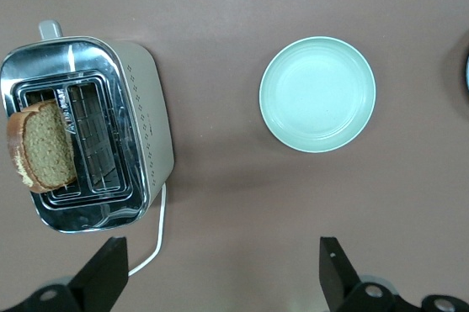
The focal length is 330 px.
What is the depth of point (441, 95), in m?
0.579
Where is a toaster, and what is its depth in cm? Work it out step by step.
Position in the image: (103, 83)
Opposite edges: (67, 37), (115, 226)
Size in the image = sqrt((115 - 67)**2 + (226 - 37)**2) = 195 px
Real size ~ 24.4 cm
Depth = focal length * real size / size in the image = 330 * 24.4 / 195 = 41.3 cm
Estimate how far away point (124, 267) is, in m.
0.146
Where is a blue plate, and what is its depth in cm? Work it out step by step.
Position in the image: (318, 83)
Opposite edges: (259, 94), (375, 94)
Size in the image = 375 - 259 = 116 px
Real size ~ 19.8 cm
Depth = focal length * real size / size in the image = 330 * 19.8 / 116 = 56.3 cm
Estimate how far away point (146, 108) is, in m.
0.461
